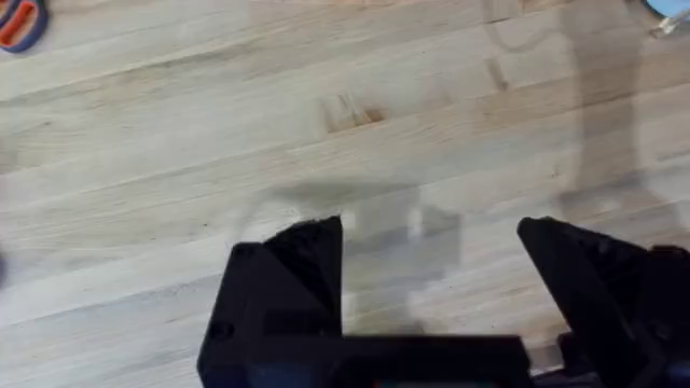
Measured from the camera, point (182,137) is 49.5 centimetres away.
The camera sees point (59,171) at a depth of 49.1 centimetres.
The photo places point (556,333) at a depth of 49.5 centimetres.
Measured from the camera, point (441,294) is 49.5 centimetres away.
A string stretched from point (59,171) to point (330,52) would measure 37.2 centimetres.
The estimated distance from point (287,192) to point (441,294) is 23.3 centimetres.
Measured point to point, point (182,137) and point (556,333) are 53.3 centimetres apart.
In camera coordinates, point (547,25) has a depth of 50.7 centimetres.
